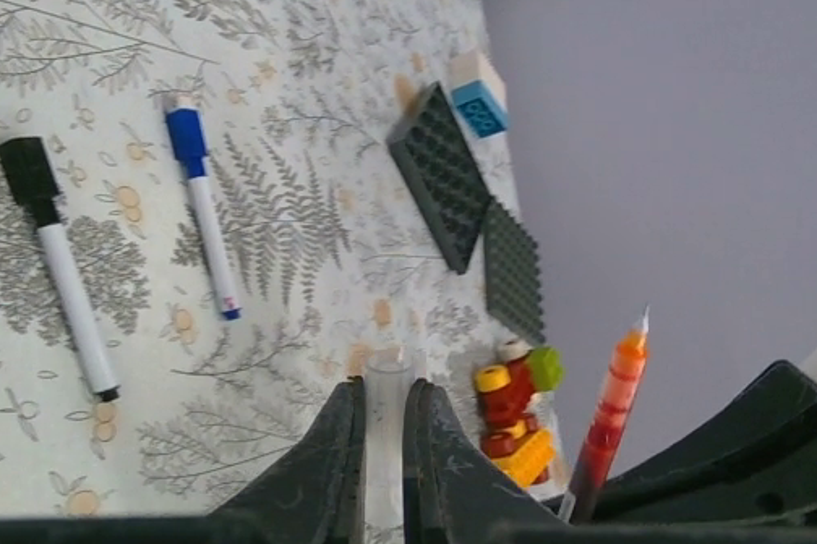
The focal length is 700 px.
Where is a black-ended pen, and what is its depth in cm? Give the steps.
Position in the image: (25, 164)
Edge pixels: (16, 139), (107, 400)
Span in the image = √((107 - 16)² + (400 - 139)²) = 276 px
Actual span ≈ 10.3 cm
Distance from the camera = focal length × actual span / span in the image = 700 × 10.3 / 276 = 26.1 cm
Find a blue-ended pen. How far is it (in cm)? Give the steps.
Position in the image: (183, 119)
Edge pixels: (178, 101), (230, 320)
Span in the image = √((230 - 178)² + (320 - 101)²) = 225 px
Actual span ≈ 10.8 cm
Distance from the camera = focal length × actual span / span in the image = 700 × 10.8 / 225 = 33.6 cm
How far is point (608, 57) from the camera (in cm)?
79.6
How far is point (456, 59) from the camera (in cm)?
69.2
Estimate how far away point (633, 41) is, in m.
0.784
